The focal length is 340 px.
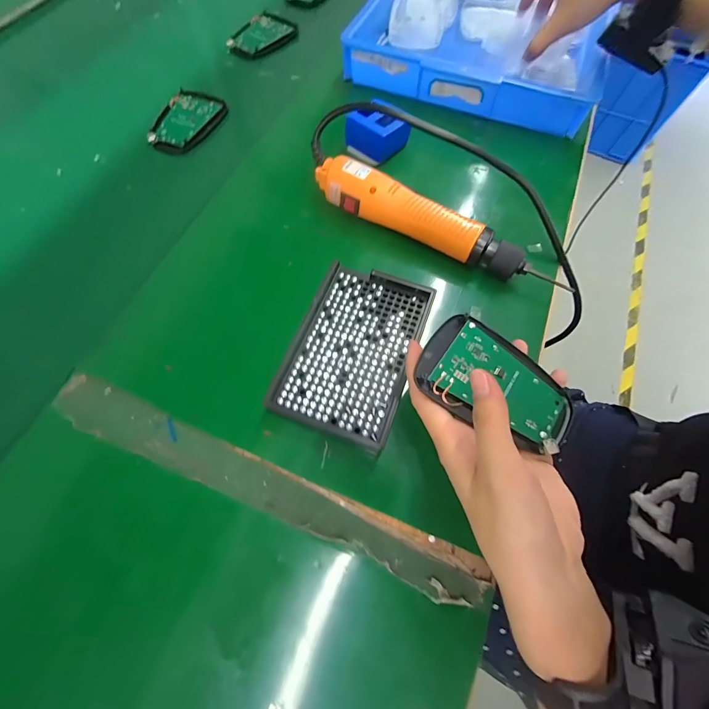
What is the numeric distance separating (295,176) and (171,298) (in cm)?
20.3

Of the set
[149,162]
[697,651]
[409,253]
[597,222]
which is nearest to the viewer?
[697,651]

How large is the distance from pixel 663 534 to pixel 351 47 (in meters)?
0.543

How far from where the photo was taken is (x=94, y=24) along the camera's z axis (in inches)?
17.76

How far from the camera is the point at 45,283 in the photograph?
347 millimetres

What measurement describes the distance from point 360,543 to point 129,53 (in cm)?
61.6

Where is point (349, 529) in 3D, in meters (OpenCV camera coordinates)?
(-0.003, 0.116, 0.227)

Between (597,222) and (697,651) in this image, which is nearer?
(697,651)

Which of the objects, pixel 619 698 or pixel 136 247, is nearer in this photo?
pixel 619 698

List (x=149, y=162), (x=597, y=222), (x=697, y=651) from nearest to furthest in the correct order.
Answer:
(x=697, y=651)
(x=149, y=162)
(x=597, y=222)

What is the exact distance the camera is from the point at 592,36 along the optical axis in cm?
41.7

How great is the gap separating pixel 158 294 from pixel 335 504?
31.6 centimetres

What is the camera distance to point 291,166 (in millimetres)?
400

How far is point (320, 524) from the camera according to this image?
0.227 meters

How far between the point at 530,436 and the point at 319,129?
0.324 metres

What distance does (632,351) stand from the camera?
1177 mm

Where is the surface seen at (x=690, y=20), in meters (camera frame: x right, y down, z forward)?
(0.291, -0.290, 0.297)

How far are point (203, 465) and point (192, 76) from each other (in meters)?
0.469

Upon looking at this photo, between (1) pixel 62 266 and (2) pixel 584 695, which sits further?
(1) pixel 62 266

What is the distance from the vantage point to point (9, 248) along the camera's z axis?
337mm

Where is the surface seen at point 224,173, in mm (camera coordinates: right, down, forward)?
(-147, -204, 388)

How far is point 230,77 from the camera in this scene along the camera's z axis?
1.433ft

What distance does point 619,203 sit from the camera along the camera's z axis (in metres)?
1.523
